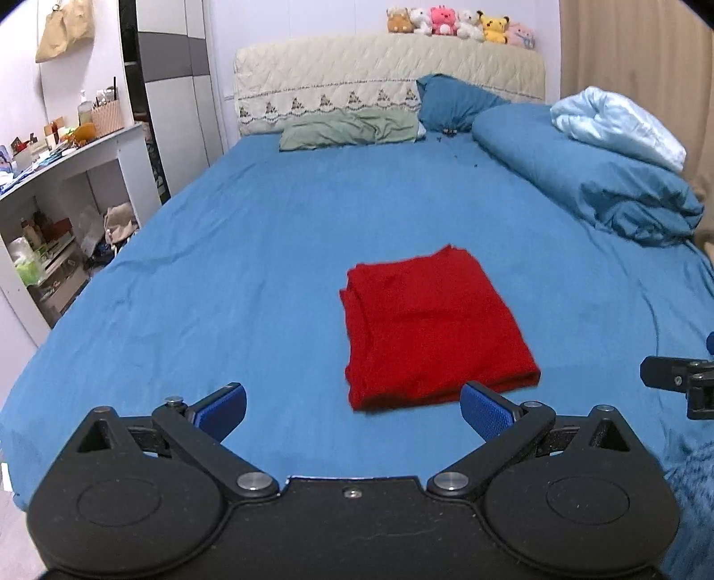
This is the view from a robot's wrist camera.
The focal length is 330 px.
[request] Point to the bed.
[reply] 267,232
[request] Which has the lower depth value, the wardrobe or the point at 147,230? Answer in a sentence.
[reply] Of the wardrobe and the point at 147,230, the one in front from the camera's view is the point at 147,230.
